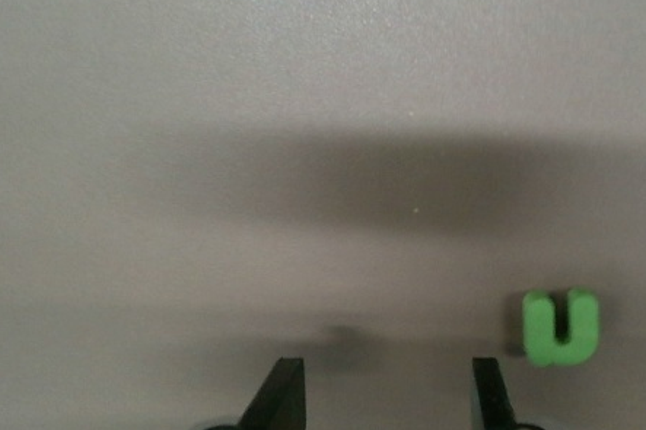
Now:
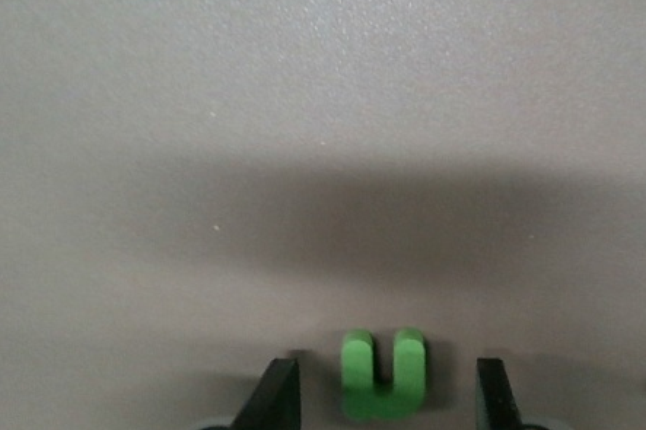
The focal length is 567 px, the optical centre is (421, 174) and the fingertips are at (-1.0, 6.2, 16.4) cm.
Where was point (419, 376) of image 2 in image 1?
[594, 327]
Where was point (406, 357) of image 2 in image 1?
[583, 312]
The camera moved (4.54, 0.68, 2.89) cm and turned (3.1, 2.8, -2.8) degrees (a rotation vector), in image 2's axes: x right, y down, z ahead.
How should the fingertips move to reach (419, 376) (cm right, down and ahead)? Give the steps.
Match in image 1: (594, 327)
Lens distortion: small
Corrected for the turn = (594, 327) rotated by (-3.1, -2.8, 2.8) degrees = (558, 366)
Disparity in x = 558 − 419 = 139 px
Pixels from centre = 558 − 421 = 137 px
Depth = (focal length × move right − pixels from centre × move ahead) / disparity = (567 × 4.54 − 137 × 2.89) / 139 = (2574.18 − 395.93) / 139 = 2178.25 / 139 = 15.7 cm
Right of the camera = (x − centre x) × depth / focal length = (419 − 421) × 15.7 / 567 = -0.1 cm
Down from the camera = (y − centre y) × depth / focal length = (376 − 174) × 15.7 / 567 = 5.6 cm
From the fingertips = (right, down, depth) − fingertips = (-0.1, 5.6, 15.7) − (-1.0, 6.2, 16.4) = (0.9, -0.6, -0.7) cm
Would closing now pinch that exact spot? yes
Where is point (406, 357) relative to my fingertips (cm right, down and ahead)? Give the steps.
Match in image 1: (583, 312)
Lens distortion: small
Corrected for the turn = (583, 312) rotated by (-3.1, -2.8, 2.8) degrees = (548, 350)
Disparity in x = 548 − 406 = 142 px
Pixels from centre = 548 − 421 = 127 px
Depth = (focal length × move right − pixels from centre × move ahead) / disparity = (567 × 4.54 − 127 × 2.89) / 142 = (2574.18 − 367.03) / 142 = 2207.15 / 142 = 15.5 cm
Right of the camera = (x − centre x) × depth / focal length = (406 − 421) × 15.5 / 567 = -0.4 cm
Down from the camera = (y − centre y) × depth / focal length = (357 − 174) × 15.5 / 567 = 5.0 cm
From the fingertips = (right, down, depth) − fingertips = (-0.4, 5.0, 15.5) − (-1.0, 6.2, 16.4) = (0.6, -1.2, -0.9) cm
Would closing now pinch that exact spot? maybe
